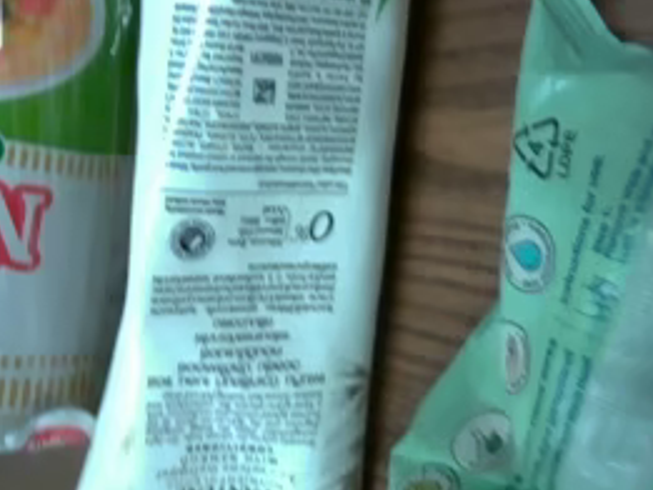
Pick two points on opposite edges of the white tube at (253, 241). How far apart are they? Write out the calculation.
Real size ≈ 5.1 cm
Endpoints: (135, 231), (381, 252)
Size in pixels = √((381 - 135)² + (252 - 231)²) = 247 px
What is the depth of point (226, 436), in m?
0.174
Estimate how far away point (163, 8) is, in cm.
14.3
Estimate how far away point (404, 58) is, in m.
0.161
